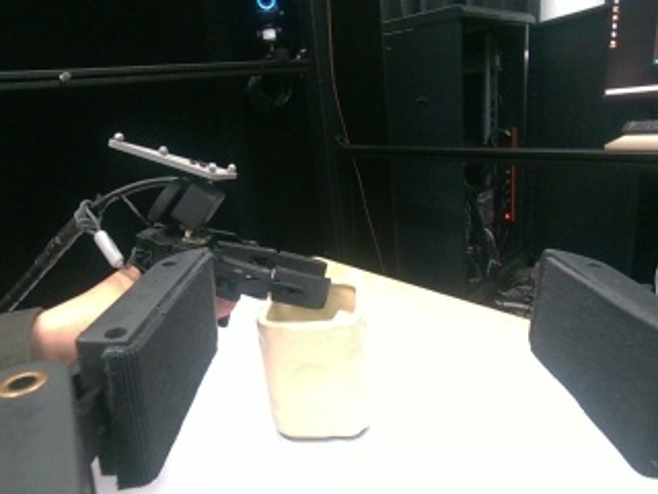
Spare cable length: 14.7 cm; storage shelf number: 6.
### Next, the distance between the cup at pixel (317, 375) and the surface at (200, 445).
0.12 metres

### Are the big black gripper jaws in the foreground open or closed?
The foreground gripper jaws are open.

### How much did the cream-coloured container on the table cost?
I can't tell its price from the photo.

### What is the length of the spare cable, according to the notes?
The spare cable is 14.7 cm long.

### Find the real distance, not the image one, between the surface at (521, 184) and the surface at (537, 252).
0.33 metres

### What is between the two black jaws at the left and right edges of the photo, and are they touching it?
A cream-coloured container, not visibly touched by them.

